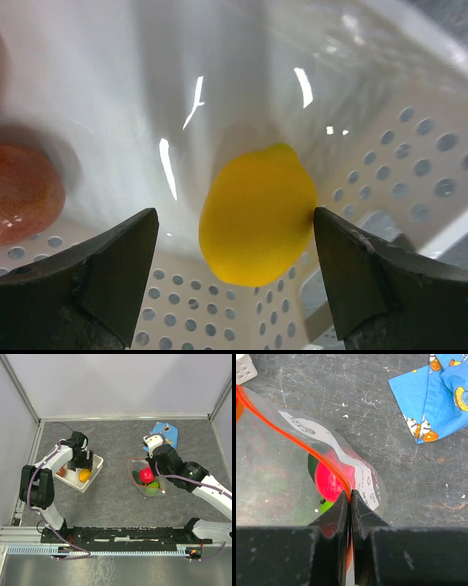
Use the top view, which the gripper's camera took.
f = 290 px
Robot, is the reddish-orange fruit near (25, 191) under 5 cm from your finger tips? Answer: No
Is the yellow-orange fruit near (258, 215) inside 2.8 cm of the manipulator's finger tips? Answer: Yes
